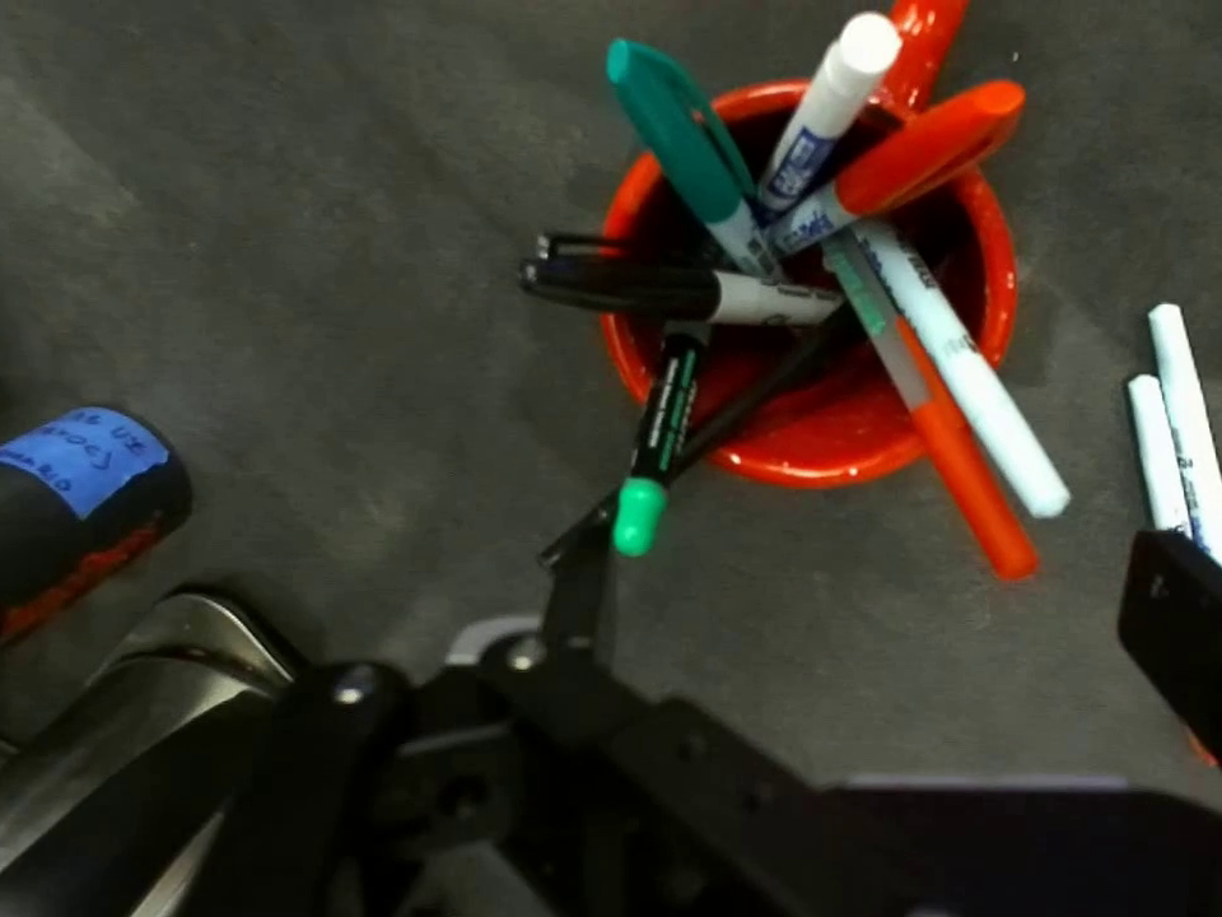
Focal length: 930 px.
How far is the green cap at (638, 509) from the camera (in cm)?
19.1
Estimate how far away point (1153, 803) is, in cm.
9.3
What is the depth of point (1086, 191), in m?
0.258
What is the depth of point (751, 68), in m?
0.264
